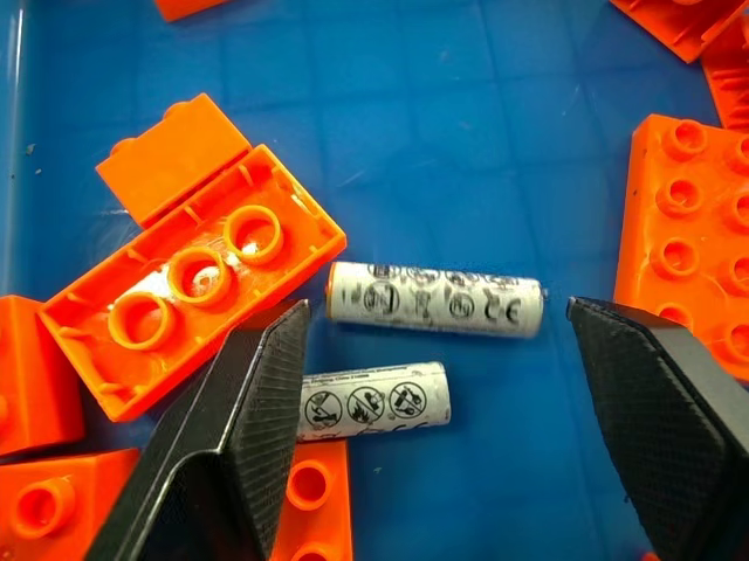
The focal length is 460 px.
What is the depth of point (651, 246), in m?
0.113
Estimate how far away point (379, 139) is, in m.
0.132
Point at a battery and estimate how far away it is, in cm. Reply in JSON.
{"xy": [386, 295], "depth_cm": 10.8}
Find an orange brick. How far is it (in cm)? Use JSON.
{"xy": [682, 271], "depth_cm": 10.7}
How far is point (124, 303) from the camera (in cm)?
9.8
